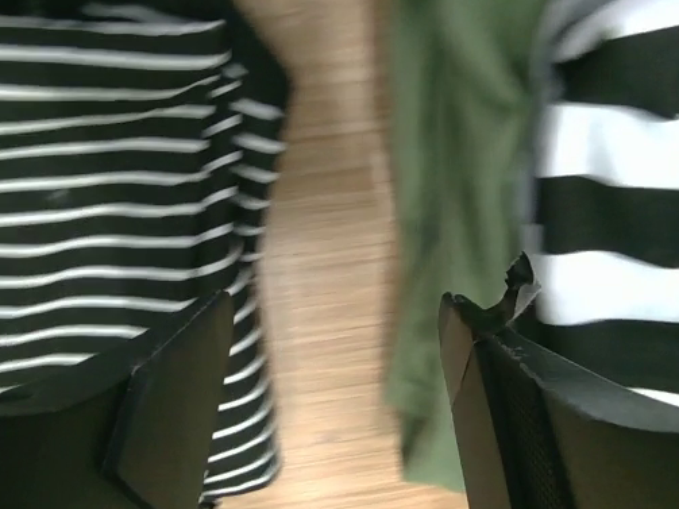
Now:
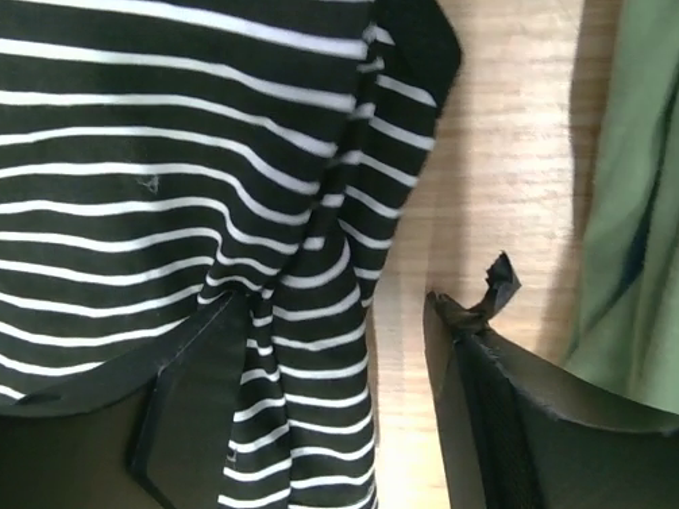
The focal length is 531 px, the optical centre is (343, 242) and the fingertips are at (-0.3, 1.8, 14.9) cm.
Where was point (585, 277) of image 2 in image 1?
[402, 243]
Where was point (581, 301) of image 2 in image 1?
[403, 264]
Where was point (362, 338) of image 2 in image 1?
[250, 316]
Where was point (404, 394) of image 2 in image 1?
[290, 360]
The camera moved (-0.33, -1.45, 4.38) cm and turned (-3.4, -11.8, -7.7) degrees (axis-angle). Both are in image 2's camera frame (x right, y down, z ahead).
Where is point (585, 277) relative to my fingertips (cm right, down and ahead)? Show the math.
Same point in image 1: (402, 243)
Lens distortion: small
Without the rotation = (402, 243) rotated by (3.4, 11.8, 7.7) degrees = (518, 227)
Parallax in x = 518 − 585 = -67 px
Pixels from centre = 518 − 343 = 175 px
Depth = (focal length × move right − pixels from centre × move ahead) ÷ parallax = (531 × (-0.33) − 175 × 4.38) ÷ (-67) = (-175.23 − 766.5) ÷ (-67) = -941.73 ÷ (-67) = 14.1 cm
Right of the camera = (x − centre x) × depth ÷ focal length = (585 − 343) × 14.1 ÷ 531 = 6.4 cm
Down from the camera = (y − centre y) × depth ÷ focal length = (277 − 242) × 14.1 ÷ 531 = 0.9 cm
From the fingertips = (right, down, depth) − fingertips = (6.4, 0.9, 14.1) − (-0.3, 1.8, 14.9) = (6.7, -0.9, -0.8) cm
Is that point where the fingertips would close? no
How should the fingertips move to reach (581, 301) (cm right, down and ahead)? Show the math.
Same point in image 1: (403, 264)
Lens distortion: small
Without the rotation = (403, 264) rotated by (3.4, 11.8, 7.7) degrees = (516, 249)
Parallax in x = 516 − 581 = -65 px
Pixels from centre = 516 − 343 = 173 px
Depth = (focal length × move right − pixels from centre × move ahead) ÷ parallax = (531 × (-0.33) − 173 × 4.38) ÷ (-65) = (-175.23 − 757.74) ÷ (-65) = -932.97 ÷ (-65) = 14.4 cm
Right of the camera = (x − centre x) × depth ÷ focal length = (581 − 343) × 14.4 ÷ 531 = 6.5 cm
Down from the camera = (y − centre y) × depth ÷ focal length = (301 − 242) × 14.4 ÷ 531 = 1.6 cm
From the fingertips = (right, down, depth) − fingertips = (6.5, 1.6, 14.4) − (-0.3, 1.8, 14.9) = (6.8, -0.2, -0.5) cm
Is that point where the fingertips would close? no
